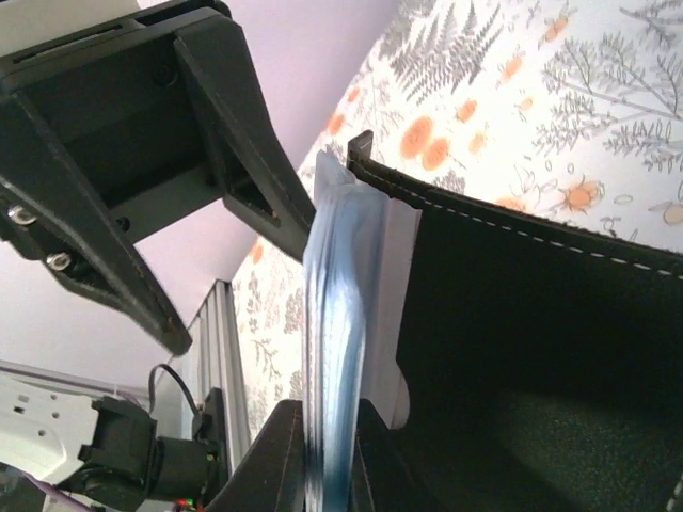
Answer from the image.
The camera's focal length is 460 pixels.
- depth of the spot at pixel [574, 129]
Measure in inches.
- Depth: 10.6 inches.
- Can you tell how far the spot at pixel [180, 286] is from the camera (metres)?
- It's about 0.725 metres away.
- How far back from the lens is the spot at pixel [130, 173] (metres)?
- Around 0.158 metres.
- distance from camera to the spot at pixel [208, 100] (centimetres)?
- Approximately 13.1 centimetres.
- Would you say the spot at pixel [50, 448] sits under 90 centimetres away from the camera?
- Yes
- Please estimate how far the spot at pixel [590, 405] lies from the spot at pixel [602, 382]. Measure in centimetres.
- About 0.4 centimetres.
